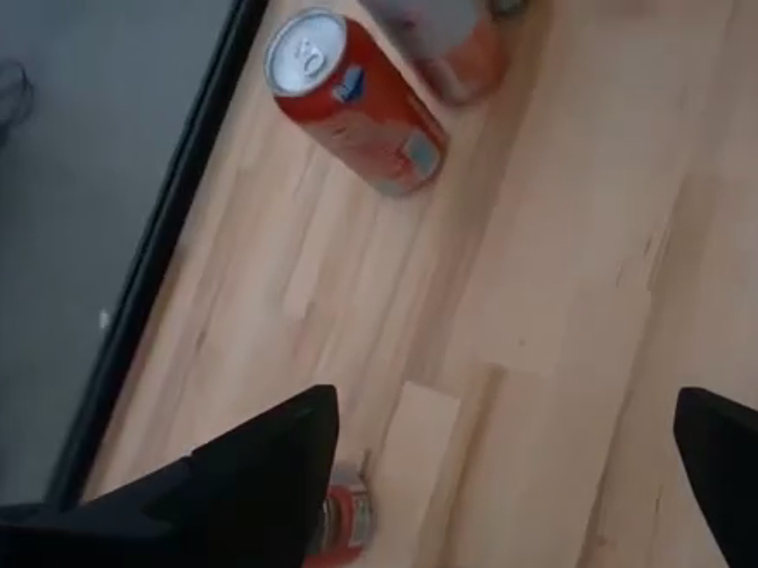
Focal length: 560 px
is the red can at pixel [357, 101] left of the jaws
Yes.

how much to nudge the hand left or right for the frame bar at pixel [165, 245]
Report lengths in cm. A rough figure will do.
26 centimeters left or so.

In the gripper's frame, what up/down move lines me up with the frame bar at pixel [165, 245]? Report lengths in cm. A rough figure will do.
In the tool frame, the vertical correction needed to align with the frame bar at pixel [165, 245] is 5 centimeters down.

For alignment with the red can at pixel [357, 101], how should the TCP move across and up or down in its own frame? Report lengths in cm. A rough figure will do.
To line the gripper up with the red can at pixel [357, 101] in its own frame, it should move 7 centimeters left and 6 centimeters up.

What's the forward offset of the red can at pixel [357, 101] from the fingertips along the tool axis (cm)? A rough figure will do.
The red can at pixel [357, 101] is 22 centimeters ahead.

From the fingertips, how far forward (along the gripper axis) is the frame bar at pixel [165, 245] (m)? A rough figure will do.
That'd be 0.36 meters.

